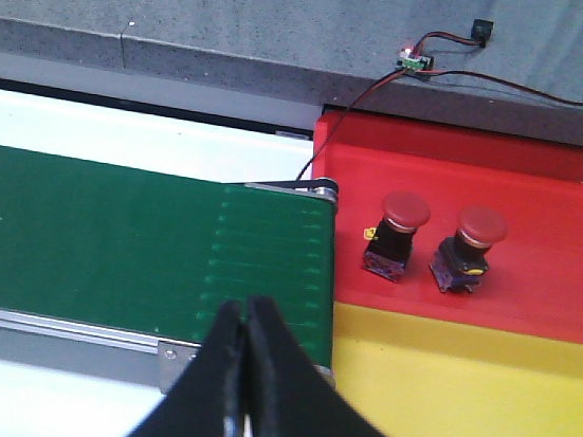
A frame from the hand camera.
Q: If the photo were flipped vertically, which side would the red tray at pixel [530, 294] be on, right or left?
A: Right.
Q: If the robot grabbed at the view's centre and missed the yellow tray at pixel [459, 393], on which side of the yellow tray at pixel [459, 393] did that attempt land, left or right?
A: Left.
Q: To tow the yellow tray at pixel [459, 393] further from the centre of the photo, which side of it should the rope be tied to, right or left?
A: Right.
